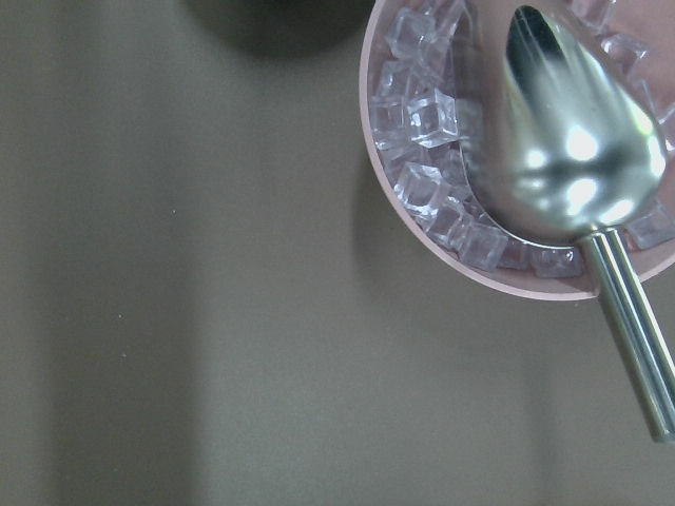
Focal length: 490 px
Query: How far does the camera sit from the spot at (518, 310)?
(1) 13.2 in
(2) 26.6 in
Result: 1
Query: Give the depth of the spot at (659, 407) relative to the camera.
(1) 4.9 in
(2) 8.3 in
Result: 2
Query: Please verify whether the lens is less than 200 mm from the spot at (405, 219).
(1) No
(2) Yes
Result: 1
